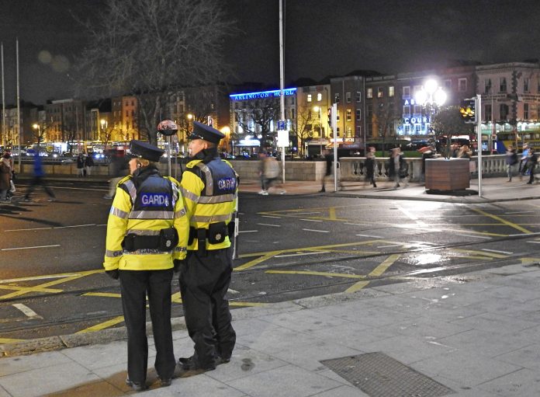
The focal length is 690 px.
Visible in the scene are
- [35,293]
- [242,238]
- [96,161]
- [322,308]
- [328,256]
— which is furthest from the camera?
[96,161]

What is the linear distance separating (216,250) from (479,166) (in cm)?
2009

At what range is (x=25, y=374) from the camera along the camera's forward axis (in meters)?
5.23

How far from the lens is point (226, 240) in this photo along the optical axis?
5.48 m

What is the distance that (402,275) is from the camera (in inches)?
385

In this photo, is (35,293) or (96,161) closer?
(35,293)

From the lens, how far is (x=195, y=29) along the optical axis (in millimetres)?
37156

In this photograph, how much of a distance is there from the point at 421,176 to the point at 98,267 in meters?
23.6

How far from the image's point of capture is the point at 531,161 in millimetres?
30859

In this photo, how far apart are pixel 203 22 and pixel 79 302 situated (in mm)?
31157

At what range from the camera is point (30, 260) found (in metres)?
11.5

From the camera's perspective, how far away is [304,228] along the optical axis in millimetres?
15812

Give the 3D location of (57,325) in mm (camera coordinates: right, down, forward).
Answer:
(-2219, 1326, 7215)

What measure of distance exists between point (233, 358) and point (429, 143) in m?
72.2

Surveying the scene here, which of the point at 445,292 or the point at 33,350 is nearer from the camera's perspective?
the point at 33,350

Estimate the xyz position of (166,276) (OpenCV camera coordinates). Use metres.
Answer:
(-0.75, 0.57, 5.03)

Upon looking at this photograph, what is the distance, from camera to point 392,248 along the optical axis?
40.8ft

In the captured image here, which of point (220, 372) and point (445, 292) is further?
point (445, 292)

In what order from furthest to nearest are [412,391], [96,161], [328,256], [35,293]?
1. [96,161]
2. [328,256]
3. [35,293]
4. [412,391]

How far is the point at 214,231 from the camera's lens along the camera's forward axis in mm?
5371

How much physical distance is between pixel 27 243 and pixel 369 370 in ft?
33.3

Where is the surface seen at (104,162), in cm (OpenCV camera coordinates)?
(-1405, -303, 5872)

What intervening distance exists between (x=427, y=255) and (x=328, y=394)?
7.25m
